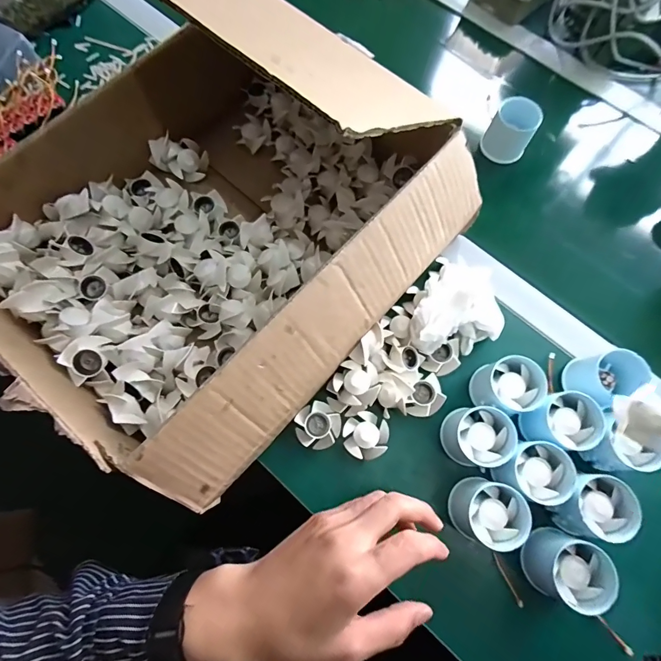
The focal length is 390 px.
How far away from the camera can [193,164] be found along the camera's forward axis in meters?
0.451

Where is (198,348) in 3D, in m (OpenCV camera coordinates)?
(-0.130, 0.018, 0.380)

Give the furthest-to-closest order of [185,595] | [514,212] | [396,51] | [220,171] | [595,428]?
[514,212], [396,51], [220,171], [595,428], [185,595]

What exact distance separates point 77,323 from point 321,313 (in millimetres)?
233

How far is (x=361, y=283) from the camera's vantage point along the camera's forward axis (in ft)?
1.095

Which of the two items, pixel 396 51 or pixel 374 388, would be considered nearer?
pixel 374 388

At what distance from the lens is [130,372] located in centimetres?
34.2

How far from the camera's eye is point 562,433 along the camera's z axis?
0.353 metres

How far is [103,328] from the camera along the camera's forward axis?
1.162 feet

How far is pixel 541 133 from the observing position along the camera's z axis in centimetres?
69.3

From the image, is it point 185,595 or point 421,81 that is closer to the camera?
point 185,595

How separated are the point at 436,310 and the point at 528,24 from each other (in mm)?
514

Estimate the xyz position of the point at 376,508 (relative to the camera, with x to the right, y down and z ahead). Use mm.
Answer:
(34, 131, 285)

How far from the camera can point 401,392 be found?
1.216ft

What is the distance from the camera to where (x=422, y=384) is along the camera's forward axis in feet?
1.264

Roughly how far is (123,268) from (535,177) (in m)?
0.722

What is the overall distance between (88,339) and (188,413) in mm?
146

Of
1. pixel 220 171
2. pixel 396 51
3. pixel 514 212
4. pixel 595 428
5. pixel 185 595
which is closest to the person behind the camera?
pixel 185 595

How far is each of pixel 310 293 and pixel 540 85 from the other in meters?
0.618

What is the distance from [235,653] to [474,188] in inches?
16.79

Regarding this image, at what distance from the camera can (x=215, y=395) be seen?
285mm

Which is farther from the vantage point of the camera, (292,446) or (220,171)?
(220,171)

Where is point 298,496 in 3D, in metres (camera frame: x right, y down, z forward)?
(-0.031, 0.158, 0.369)
